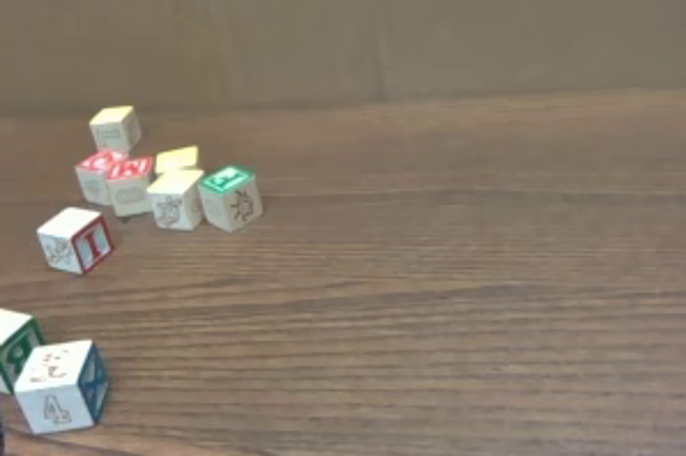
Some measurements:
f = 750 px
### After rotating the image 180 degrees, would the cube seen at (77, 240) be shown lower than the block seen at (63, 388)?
yes

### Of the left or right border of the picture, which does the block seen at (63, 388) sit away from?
right

